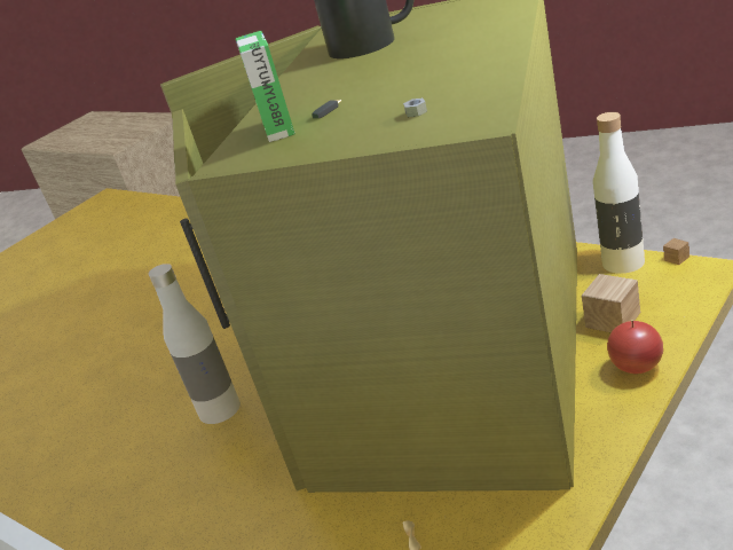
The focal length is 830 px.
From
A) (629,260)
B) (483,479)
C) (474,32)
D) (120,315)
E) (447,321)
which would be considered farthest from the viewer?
(120,315)

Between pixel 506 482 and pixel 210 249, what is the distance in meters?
0.40

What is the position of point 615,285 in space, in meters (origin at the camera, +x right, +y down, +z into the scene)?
(0.326, 0.014, 1.091)

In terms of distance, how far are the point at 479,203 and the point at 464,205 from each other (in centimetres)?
1.3

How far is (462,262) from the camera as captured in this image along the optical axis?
76.3cm

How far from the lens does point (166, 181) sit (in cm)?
241.8

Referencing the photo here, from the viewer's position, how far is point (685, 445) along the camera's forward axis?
2.12 m

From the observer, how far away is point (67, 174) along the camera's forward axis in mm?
2472

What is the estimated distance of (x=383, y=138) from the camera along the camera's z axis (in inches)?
29.64

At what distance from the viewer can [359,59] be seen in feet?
3.25

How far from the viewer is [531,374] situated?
2.674 ft

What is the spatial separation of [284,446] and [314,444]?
0.04 metres

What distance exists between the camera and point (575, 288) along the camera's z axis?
46.34 inches

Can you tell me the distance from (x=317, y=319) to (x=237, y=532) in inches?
11.56

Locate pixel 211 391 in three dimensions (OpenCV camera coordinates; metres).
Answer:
(-0.207, 0.155, 1.112)

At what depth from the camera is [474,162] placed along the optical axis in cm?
70.6

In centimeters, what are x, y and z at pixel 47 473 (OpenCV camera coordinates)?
(-43.4, 27.0, 113.4)

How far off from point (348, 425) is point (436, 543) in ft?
0.50

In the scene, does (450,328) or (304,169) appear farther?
(450,328)

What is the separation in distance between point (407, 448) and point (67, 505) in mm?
469

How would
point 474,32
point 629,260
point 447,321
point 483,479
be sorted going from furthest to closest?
point 629,260 → point 474,32 → point 483,479 → point 447,321

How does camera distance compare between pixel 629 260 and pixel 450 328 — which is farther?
pixel 629 260
